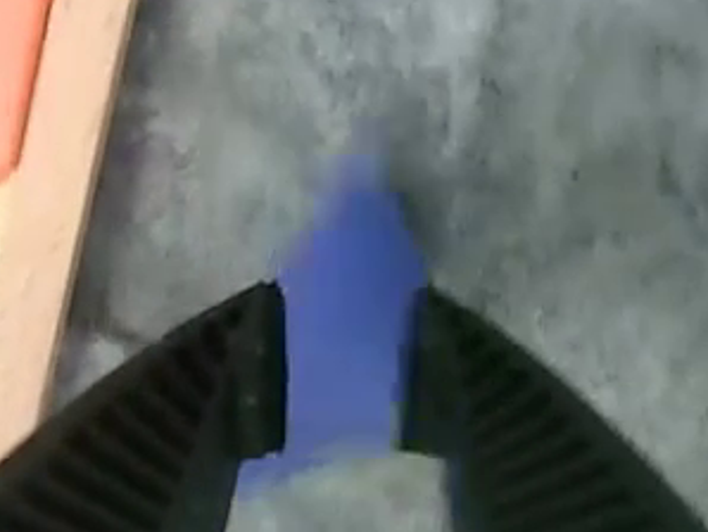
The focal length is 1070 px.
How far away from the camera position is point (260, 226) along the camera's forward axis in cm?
15.8

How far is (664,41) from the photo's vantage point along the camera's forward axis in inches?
5.97

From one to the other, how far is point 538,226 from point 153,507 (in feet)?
0.273

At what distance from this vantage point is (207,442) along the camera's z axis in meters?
0.105

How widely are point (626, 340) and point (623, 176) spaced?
0.026 metres

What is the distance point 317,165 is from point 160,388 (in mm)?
55

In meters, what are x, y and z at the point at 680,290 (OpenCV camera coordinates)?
(0.050, 0.004, 0.165)

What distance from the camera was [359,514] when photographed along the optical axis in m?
0.173

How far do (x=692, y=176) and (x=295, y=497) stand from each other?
0.078m

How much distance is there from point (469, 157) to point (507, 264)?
0.70 inches

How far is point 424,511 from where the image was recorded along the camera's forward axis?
0.174 metres

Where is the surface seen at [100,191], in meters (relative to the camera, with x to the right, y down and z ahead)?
(-0.036, -0.011, 0.155)

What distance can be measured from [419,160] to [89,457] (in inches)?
2.86

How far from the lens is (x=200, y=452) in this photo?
10.3 cm

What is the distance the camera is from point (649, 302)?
0.542 ft

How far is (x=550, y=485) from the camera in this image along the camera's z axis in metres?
0.100

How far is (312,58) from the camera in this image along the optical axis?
150 millimetres

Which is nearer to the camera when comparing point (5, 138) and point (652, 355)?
point (5, 138)

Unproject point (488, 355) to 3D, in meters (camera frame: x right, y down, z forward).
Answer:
(0.015, 0.010, 0.120)
